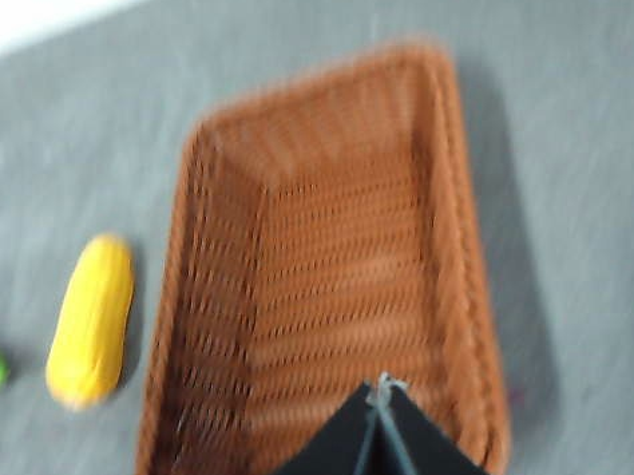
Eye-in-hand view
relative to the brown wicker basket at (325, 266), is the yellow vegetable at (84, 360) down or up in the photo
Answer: down
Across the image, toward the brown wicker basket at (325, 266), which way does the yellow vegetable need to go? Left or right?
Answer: right
